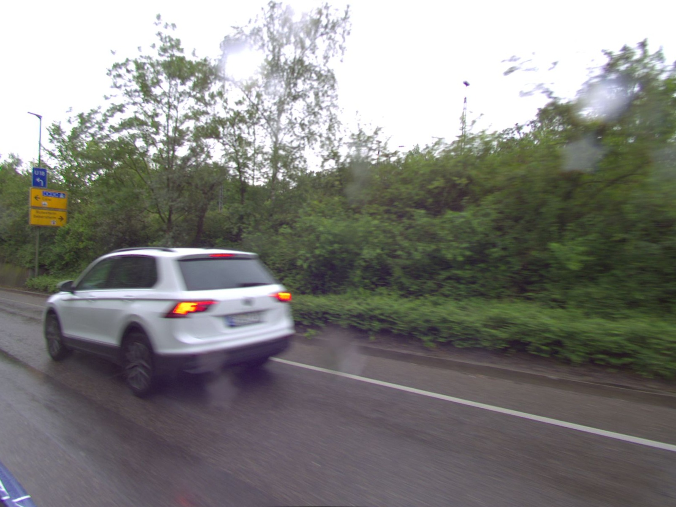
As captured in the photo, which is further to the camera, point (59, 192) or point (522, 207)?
point (59, 192)

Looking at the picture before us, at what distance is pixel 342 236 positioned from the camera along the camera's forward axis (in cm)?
888

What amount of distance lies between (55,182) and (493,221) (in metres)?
24.1

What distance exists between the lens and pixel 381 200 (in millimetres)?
11467

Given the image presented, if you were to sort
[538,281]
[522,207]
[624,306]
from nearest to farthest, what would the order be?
[624,306] < [538,281] < [522,207]

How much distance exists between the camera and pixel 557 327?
5.20 m

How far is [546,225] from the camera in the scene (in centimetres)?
676

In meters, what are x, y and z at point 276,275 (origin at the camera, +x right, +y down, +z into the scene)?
(-0.55, 0.19, 3.81)

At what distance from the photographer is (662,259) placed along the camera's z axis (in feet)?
18.4

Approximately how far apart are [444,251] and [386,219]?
6.53 ft

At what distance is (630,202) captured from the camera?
20.2 ft

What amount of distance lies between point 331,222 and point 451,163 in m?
2.93

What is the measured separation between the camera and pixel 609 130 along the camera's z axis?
20.8 feet

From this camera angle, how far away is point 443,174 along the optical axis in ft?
31.0

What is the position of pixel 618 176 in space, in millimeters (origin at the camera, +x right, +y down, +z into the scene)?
(4048, -1078, 6257)

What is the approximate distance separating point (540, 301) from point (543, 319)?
52.9 inches

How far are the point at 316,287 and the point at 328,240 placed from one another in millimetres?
5860

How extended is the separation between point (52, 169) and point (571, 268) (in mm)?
25309

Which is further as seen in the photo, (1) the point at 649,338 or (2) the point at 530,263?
(2) the point at 530,263

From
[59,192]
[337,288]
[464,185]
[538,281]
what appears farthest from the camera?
[59,192]

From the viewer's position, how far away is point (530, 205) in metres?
7.76

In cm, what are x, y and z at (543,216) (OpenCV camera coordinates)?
(376, -65, 787)

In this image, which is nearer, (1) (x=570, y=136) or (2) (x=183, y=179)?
(1) (x=570, y=136)
